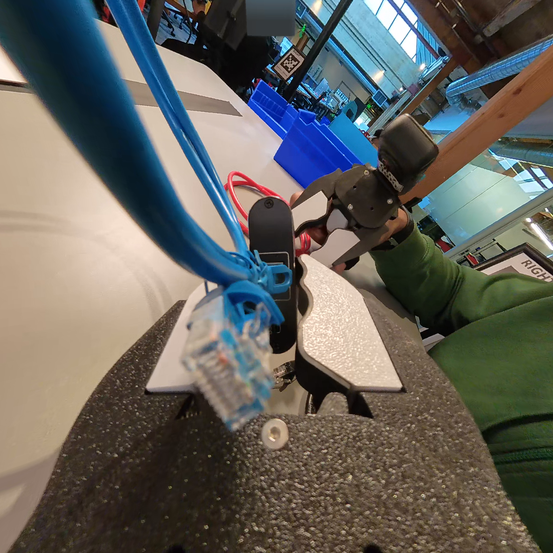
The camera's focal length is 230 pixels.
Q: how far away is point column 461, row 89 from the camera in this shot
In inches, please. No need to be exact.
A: 167
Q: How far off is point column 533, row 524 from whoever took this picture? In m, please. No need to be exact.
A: 0.22
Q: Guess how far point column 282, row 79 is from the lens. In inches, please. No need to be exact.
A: 94
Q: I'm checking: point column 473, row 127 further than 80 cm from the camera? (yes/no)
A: Yes.
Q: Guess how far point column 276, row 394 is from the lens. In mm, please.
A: 174
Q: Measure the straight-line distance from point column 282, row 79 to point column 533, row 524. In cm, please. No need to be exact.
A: 313
